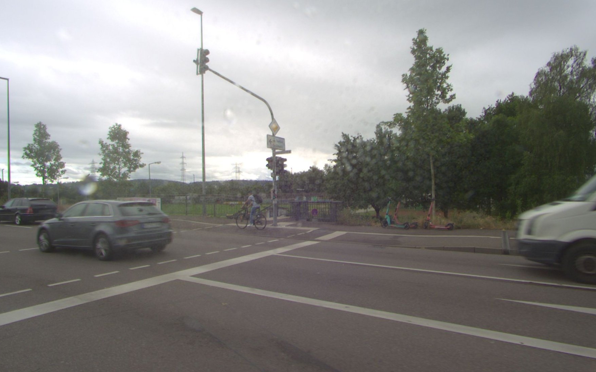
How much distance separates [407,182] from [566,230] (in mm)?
34619

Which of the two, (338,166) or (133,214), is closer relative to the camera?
(133,214)

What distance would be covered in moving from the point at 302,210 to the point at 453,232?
8.92m

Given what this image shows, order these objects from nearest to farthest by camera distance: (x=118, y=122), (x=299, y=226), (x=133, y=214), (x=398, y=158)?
1. (x=133, y=214)
2. (x=299, y=226)
3. (x=118, y=122)
4. (x=398, y=158)

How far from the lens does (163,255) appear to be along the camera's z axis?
8501 mm

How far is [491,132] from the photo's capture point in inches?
1454

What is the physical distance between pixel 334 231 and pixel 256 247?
14.8 feet

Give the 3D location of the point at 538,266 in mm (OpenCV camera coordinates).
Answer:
(5153, 1677, 7265)

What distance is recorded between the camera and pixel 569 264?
235 inches

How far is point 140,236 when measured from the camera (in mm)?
7451

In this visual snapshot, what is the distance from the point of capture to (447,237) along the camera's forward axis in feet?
36.8

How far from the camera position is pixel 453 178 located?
38350 millimetres

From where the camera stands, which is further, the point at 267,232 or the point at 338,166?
the point at 338,166

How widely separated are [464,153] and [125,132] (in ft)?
106

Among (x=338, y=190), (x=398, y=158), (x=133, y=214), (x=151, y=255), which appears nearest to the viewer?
(x=133, y=214)

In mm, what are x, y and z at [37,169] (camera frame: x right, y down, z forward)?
(-24860, -1543, 30942)

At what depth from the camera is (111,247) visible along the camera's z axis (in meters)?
7.61

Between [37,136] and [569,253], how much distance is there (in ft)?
128

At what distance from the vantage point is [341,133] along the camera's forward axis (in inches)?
1650

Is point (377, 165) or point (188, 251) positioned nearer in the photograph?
point (188, 251)

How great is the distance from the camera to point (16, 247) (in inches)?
377

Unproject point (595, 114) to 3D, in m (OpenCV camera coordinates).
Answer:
(26.89, -6.17, 31.00)

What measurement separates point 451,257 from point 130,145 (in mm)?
25039
